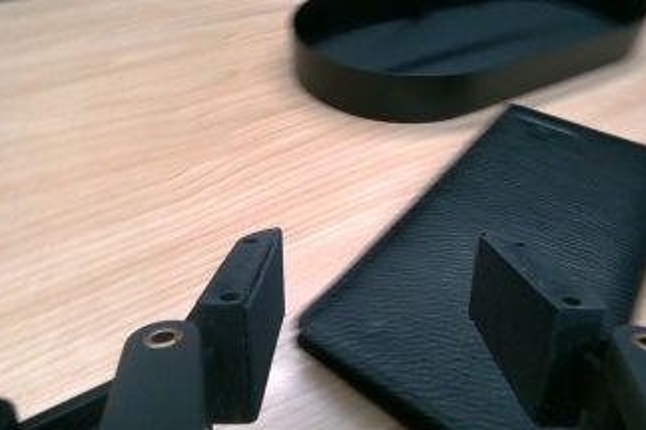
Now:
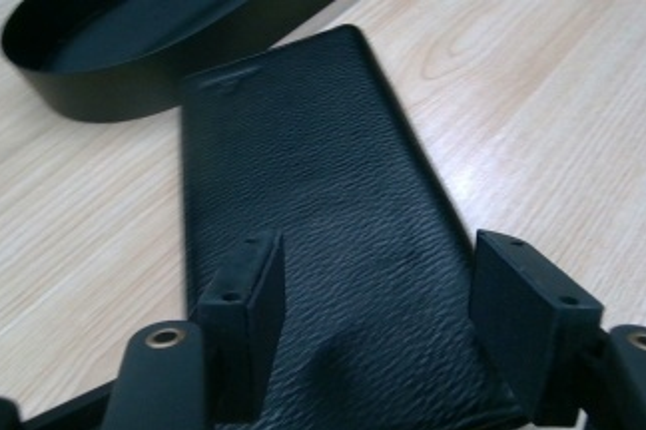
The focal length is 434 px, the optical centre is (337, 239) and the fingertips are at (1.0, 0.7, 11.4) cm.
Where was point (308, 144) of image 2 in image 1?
[557, 207]
